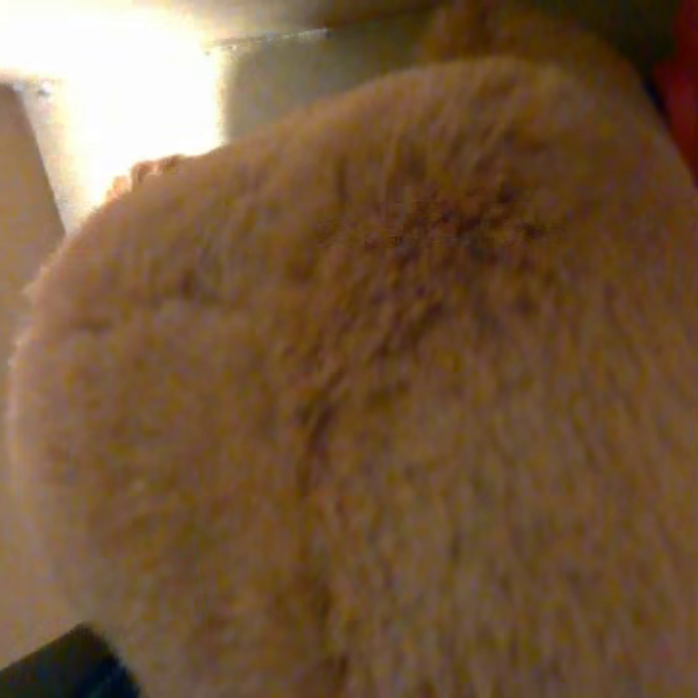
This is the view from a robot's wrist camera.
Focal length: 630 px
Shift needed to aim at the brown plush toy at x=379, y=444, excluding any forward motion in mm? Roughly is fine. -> 5 mm left and 39 mm up.
